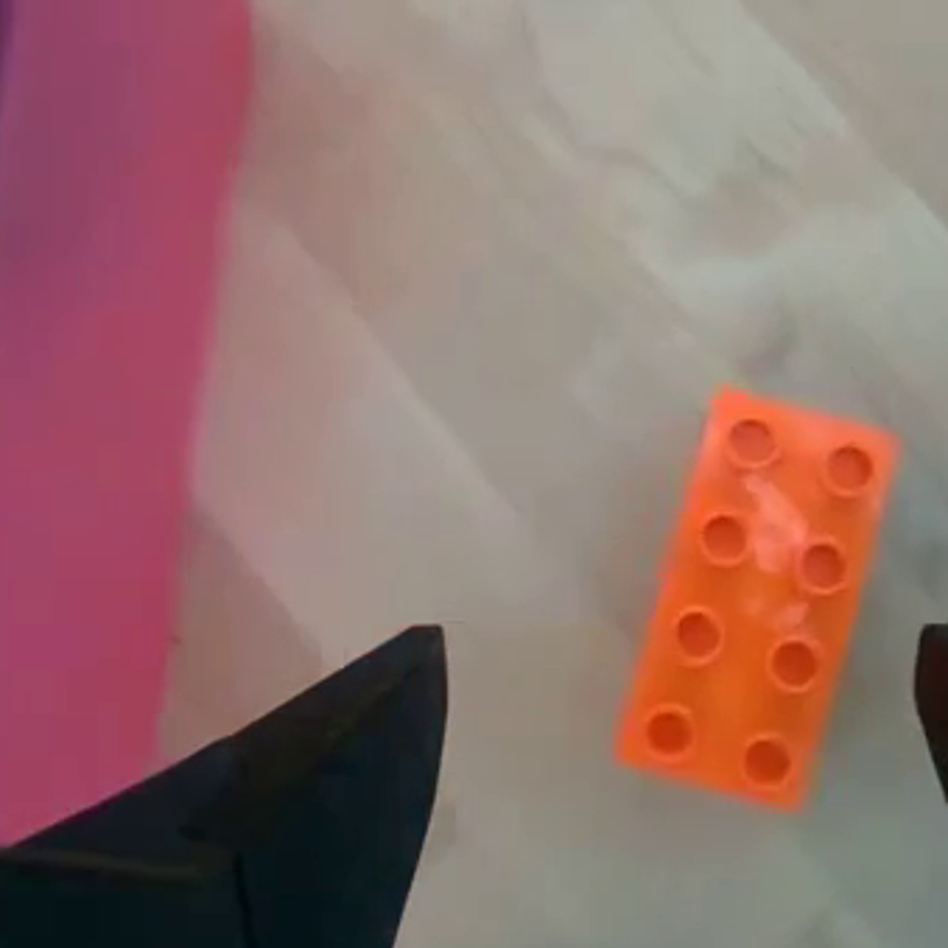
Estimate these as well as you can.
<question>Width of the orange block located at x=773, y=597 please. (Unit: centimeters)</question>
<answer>About 3.2 centimeters.</answer>
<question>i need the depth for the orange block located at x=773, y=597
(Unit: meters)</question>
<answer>Estimated at 0.145 meters.</answer>
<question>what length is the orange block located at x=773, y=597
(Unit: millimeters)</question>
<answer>Approximately 62 millimeters.</answer>
